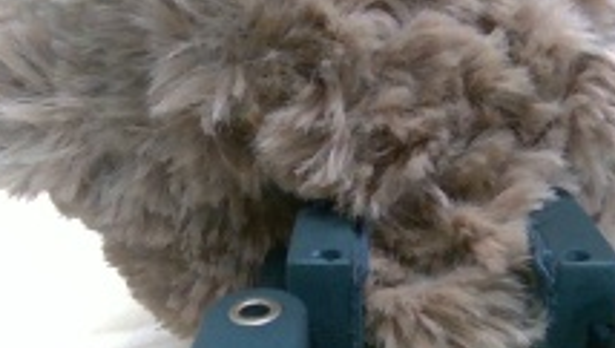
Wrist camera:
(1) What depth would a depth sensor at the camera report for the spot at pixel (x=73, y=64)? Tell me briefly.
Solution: About 10.1 centimeters from the camera.
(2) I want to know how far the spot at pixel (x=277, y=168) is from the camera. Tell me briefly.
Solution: Roughly 9.5 centimeters.
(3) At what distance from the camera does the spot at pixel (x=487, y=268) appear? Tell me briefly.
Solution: Close to 8.5 centimeters.
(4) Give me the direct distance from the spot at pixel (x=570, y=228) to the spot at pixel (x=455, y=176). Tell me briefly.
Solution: 1.9 centimeters or so.
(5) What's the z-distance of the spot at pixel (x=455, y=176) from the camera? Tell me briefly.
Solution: Close to 9.3 centimeters.
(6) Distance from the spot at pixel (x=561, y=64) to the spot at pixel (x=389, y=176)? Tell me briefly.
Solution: Looks like 3.3 centimeters.
